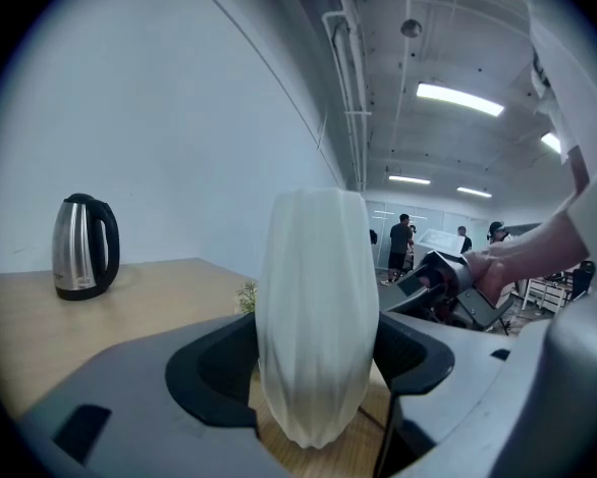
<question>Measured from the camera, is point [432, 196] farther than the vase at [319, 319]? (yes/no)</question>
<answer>yes</answer>
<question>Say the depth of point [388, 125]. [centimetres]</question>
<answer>270.5 cm</answer>
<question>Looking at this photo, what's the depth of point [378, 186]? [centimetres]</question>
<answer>457.1 cm</answer>
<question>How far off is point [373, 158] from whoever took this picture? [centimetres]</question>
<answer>396.4 cm</answer>
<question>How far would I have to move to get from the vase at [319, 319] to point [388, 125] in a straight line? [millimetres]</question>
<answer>4245 mm</answer>
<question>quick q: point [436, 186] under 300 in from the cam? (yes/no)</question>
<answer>yes</answer>
